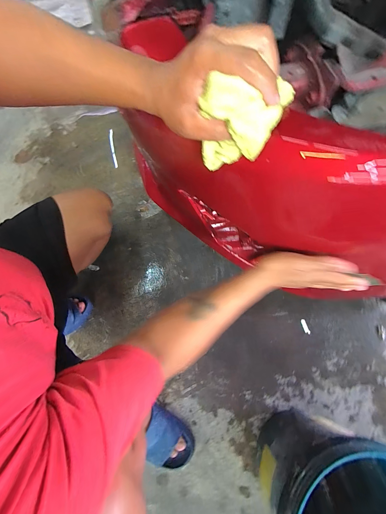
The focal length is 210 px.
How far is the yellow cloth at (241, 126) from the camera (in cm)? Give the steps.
Opposite edges: (214, 70), (214, 171)
True span: about 10.6 cm
Apparent span = 171 - 70 = 101 px
Depth = focal length * true span / apparent span = 210 * 10.6 / 101 = 22.0 cm
